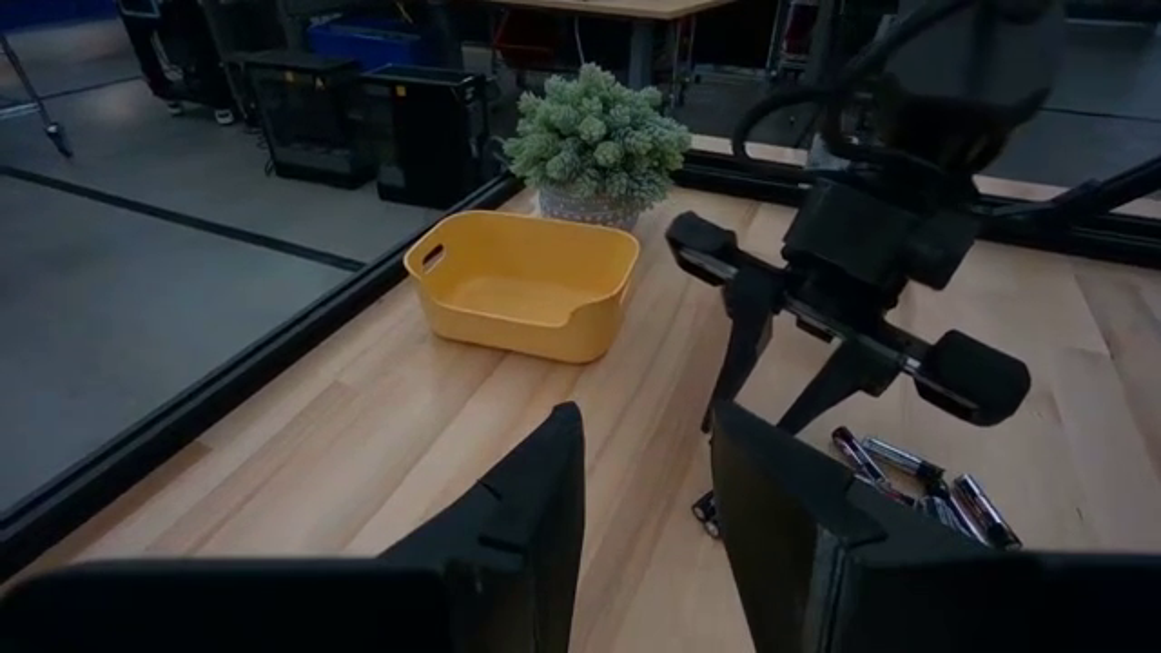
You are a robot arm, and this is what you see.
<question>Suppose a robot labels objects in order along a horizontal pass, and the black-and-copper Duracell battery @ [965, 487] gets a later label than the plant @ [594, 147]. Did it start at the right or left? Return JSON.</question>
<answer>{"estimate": "left"}</answer>
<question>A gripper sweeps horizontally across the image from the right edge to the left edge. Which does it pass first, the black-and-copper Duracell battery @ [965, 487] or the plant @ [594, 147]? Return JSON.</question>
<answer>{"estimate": "the black-and-copper Duracell battery"}</answer>
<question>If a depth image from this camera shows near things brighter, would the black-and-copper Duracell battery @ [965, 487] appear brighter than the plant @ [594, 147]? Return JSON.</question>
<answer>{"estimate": "yes"}</answer>
